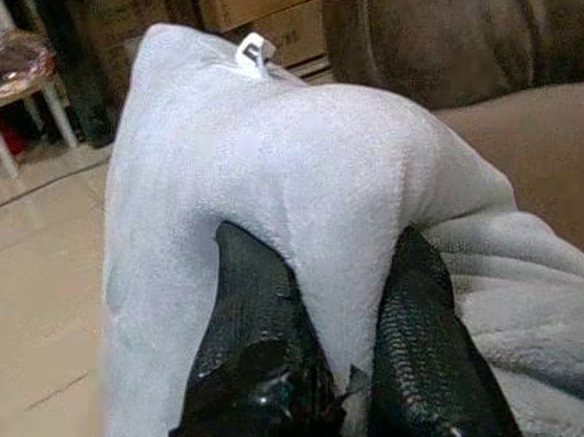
The z-distance from the camera to the spot at (552, 88) is 23 inches.
In this photo, of the spot at (18, 83) and the spot at (140, 355), the one closer to the camera is the spot at (140, 355).
The vector from the spot at (552, 88) to the spot at (506, 240) has a length of 21 inches.
